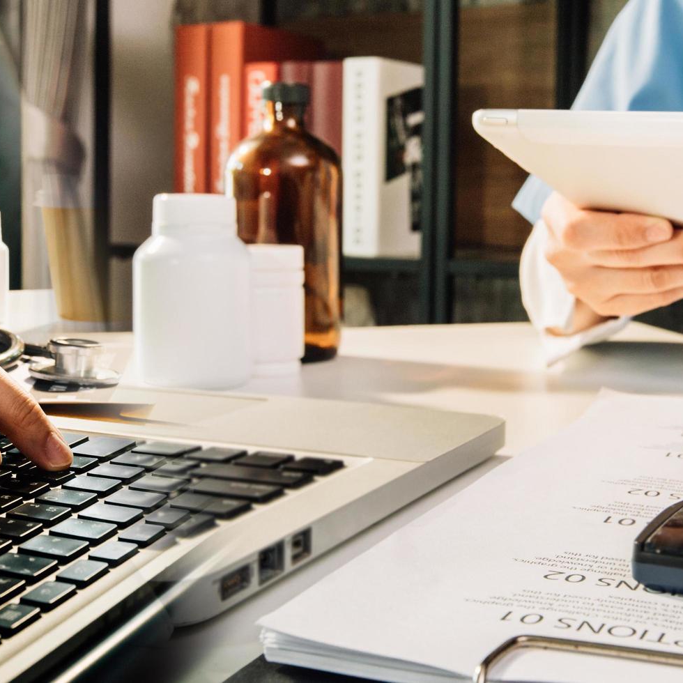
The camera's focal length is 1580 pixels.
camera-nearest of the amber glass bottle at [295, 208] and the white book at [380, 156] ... The amber glass bottle
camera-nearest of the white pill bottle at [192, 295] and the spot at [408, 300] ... The white pill bottle at [192, 295]
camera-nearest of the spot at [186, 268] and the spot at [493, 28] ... The spot at [186, 268]
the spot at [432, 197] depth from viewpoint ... 1.68 metres
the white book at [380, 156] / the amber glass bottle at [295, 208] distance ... 0.67 metres
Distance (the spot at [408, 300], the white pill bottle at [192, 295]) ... 0.91 metres
